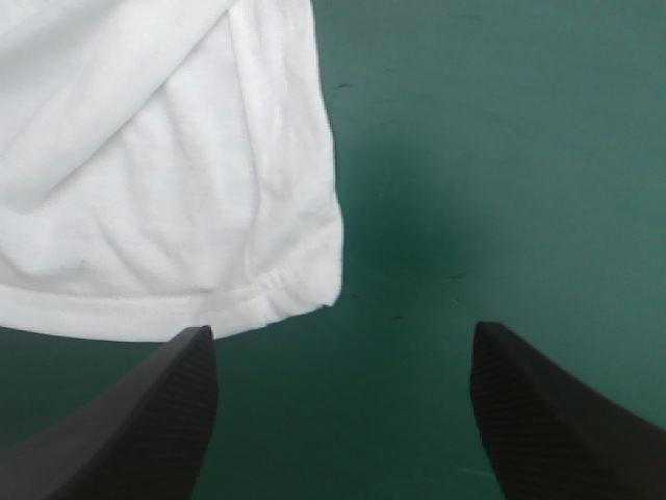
Question: Work out how far the spot at pixel <110, 470> is from the camera's viewpoint.
a) 7 cm b) 12 cm c) 19 cm
Answer: a) 7 cm

Question: What is the direct line distance between the spot at pixel <139, 465> and the spot at pixel <110, 470>? A rough figure will do.
Answer: 1 cm.

Question: Can you tell how far the spot at pixel <389, 186> is from the camera?
a) 22 cm b) 8 cm c) 13 cm d) 5 cm
Answer: a) 22 cm

Question: how about the spot at pixel <621, 177>, is it farther than 10 cm from the camera
a) No b) Yes
Answer: b) Yes

Question: I need to know which is nearer the camera, the spot at pixel <477, 416> or the spot at pixel <139, 465>.
a) the spot at pixel <139, 465> b) the spot at pixel <477, 416>
Answer: a) the spot at pixel <139, 465>

Question: What's the depth of the spot at pixel <128, 124> in this frame?
a) 22 cm b) 13 cm
Answer: a) 22 cm

